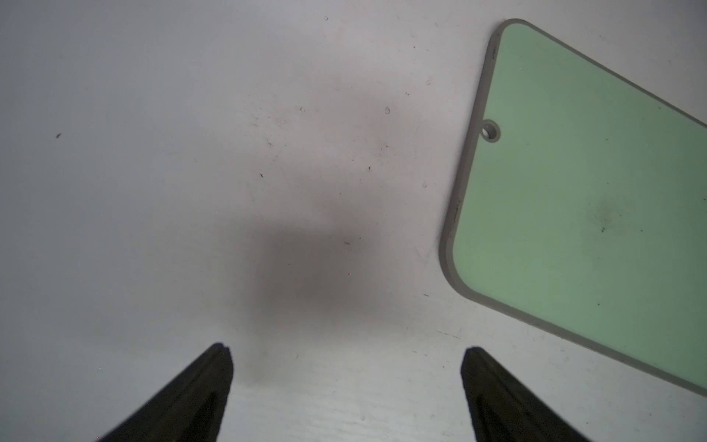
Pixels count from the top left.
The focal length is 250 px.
From this vantage point, how far off is the surface at <81, 390> in m? Tell me briefly.
0.124 m or so.
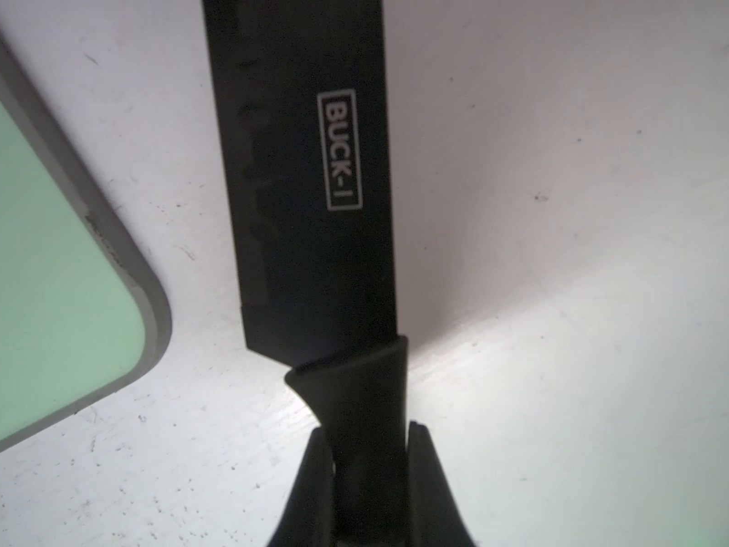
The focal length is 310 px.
From this vantage point, how far off is the surface at <310, 483> in m? Tell me briefly.
0.070 m or so.
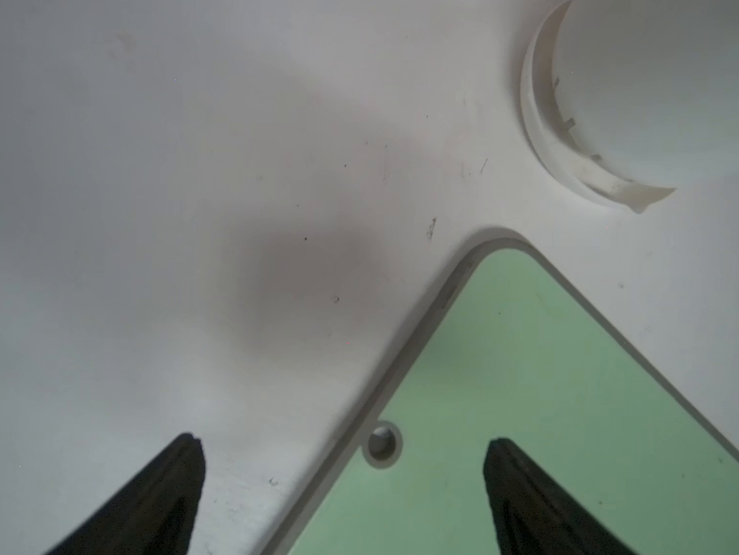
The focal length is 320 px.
From this vantage point, how far off is the surface at <94, 297> in m? Tell me briefly.
0.127 m or so.
